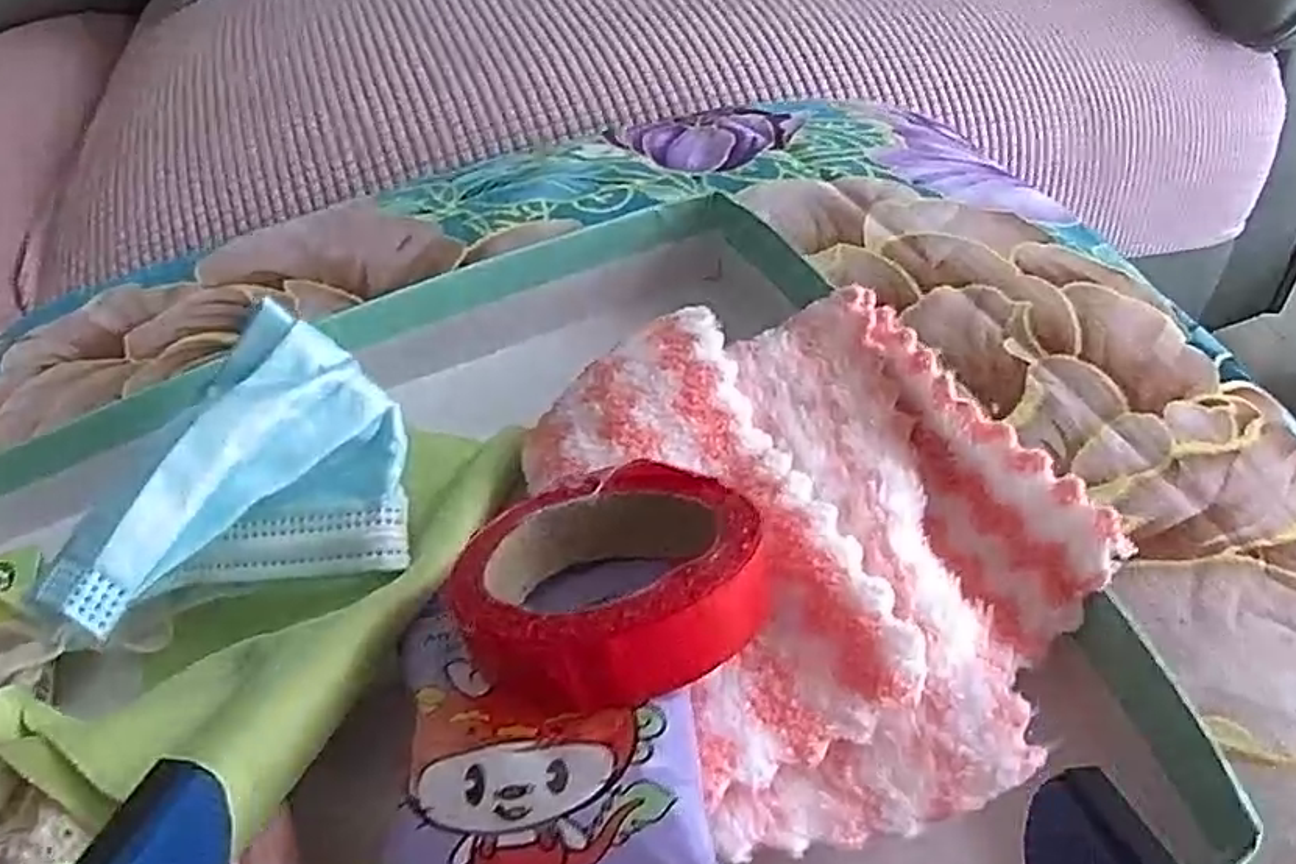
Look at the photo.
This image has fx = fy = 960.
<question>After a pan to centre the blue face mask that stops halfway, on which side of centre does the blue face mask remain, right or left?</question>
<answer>left</answer>
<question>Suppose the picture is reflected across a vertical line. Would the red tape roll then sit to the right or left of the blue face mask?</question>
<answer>left</answer>
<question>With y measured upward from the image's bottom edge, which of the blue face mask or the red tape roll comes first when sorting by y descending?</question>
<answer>the blue face mask</answer>
